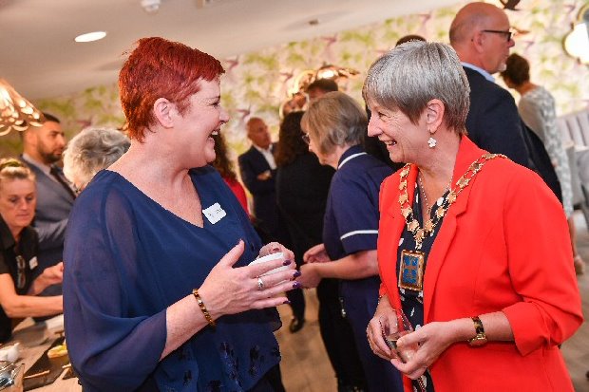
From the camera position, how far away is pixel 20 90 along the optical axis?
6.62 m

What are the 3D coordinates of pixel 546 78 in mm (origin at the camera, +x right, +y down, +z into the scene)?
(3613, -1688, 8125)

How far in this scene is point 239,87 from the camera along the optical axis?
812cm

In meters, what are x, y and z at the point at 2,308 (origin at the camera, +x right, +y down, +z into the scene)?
(-1.31, 0.51, 2.55)

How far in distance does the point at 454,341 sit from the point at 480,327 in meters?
0.07

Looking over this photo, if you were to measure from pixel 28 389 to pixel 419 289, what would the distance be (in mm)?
1345

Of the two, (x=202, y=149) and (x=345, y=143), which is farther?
(x=345, y=143)

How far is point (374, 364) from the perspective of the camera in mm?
2406

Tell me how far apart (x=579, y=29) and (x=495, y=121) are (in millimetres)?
6712

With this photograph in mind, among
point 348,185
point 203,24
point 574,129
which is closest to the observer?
point 348,185

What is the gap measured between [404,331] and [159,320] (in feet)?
1.88

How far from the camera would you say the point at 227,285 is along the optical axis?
128 centimetres

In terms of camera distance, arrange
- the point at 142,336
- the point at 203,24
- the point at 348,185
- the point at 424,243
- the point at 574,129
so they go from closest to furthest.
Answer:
the point at 142,336 < the point at 424,243 < the point at 348,185 < the point at 203,24 < the point at 574,129

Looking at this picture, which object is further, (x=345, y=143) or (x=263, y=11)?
(x=263, y=11)

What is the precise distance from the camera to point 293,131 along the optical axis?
11.5 feet

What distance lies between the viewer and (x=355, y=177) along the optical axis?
229 cm

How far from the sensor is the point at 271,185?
19.0ft

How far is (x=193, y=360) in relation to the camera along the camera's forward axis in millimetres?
1392

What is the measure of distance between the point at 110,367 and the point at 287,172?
2.36 metres

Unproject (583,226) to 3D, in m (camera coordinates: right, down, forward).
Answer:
(3.31, 0.35, 6.48)

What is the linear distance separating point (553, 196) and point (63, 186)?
155 inches

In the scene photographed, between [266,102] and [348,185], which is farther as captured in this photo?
[266,102]

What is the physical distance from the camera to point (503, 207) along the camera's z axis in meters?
1.31
